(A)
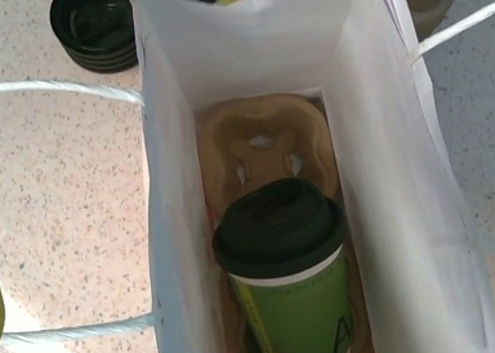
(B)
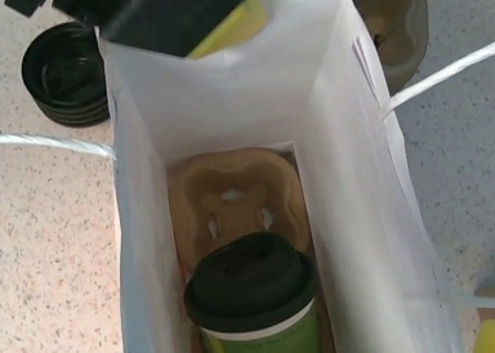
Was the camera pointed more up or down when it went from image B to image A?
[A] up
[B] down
[B] down
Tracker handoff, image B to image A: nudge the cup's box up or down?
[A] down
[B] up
[B] up
